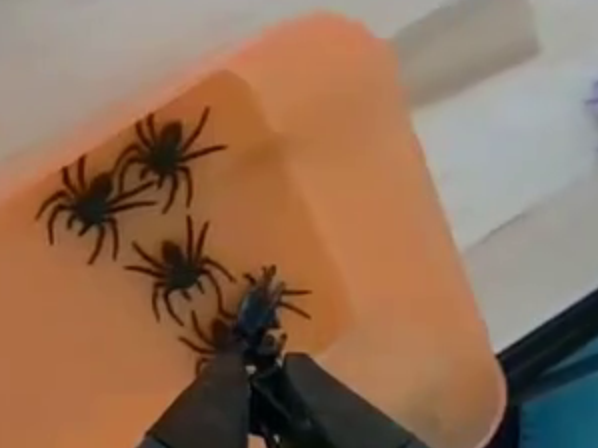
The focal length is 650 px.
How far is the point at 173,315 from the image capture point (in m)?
0.206

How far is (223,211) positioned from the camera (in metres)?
0.205

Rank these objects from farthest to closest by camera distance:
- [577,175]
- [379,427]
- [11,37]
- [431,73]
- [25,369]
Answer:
[577,175], [431,73], [25,369], [11,37], [379,427]

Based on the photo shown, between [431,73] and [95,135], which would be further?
[431,73]

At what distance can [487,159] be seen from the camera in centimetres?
24.1

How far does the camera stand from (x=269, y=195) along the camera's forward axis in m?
0.210

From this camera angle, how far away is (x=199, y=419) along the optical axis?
0.251 feet

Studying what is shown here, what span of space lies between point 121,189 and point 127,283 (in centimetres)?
3.0

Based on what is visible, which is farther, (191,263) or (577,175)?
(577,175)

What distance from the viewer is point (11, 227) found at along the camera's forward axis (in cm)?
18.0

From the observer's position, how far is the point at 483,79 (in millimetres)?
231

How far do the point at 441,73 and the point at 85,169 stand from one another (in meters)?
0.119

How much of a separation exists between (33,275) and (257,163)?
0.077 meters

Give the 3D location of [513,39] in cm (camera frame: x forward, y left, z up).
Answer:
(23.1, -6.9, 6.1)

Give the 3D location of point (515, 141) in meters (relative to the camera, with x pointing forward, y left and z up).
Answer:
(0.243, -0.075, 0.029)

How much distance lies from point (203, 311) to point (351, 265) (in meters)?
0.055

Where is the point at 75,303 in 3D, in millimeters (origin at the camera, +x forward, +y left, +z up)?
(193, 70, -24)

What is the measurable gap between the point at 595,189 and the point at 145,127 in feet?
0.571

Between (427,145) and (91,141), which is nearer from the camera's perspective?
(91,141)

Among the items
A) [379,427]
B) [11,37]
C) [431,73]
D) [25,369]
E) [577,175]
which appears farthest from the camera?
[577,175]

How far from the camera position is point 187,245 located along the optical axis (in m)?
0.202

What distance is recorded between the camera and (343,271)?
0.230 m

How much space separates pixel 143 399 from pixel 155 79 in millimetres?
104
